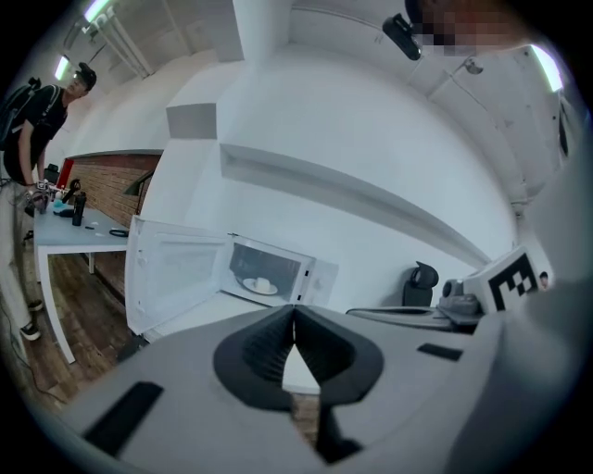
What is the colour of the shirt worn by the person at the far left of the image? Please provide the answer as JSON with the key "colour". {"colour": "black"}
Quick one: depth of the surface at (x=290, y=163) in centimeters? 74 cm
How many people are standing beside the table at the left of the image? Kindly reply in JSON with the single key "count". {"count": 1}
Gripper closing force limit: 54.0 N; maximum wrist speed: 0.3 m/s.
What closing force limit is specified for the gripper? 54.0 N
How much distance lies between the plate at pixel (x=249, y=283) and the surface at (x=279, y=165), point to point in centimeters? 68 cm
Estimate depth: the plate at pixel (x=249, y=283). [centimeters] 57 cm
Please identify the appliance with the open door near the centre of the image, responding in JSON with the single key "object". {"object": "microwave oven"}
